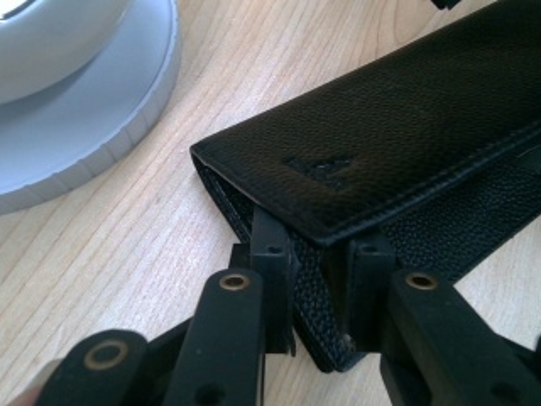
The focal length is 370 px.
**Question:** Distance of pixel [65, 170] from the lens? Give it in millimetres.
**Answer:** Approximately 135 millimetres.

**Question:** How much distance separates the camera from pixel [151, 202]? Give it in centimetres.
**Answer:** Approximately 14.8 centimetres.

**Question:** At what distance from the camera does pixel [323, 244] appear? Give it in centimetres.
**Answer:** Approximately 7.8 centimetres.

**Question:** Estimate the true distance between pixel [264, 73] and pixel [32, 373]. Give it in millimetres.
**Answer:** Approximately 153 millimetres.

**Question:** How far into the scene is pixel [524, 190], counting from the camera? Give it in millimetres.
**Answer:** Approximately 164 millimetres.

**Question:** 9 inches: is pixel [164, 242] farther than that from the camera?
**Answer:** No.

